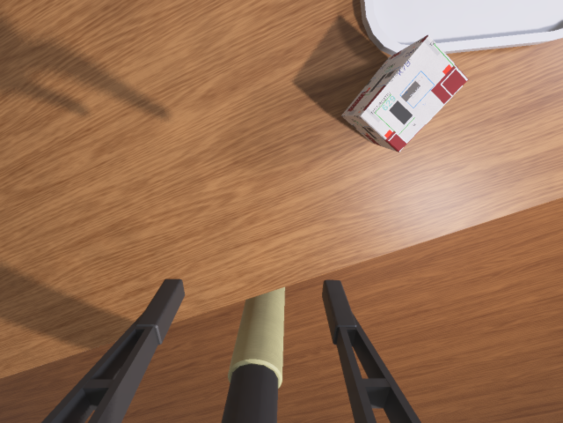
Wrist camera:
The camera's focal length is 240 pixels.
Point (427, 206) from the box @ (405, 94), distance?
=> 6.5 inches
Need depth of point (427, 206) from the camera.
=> 11.8 inches
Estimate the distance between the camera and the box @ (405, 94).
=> 7.4 inches
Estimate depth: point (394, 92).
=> 7.4 inches
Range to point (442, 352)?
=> 64.0 inches
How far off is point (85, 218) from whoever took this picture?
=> 12.6 inches
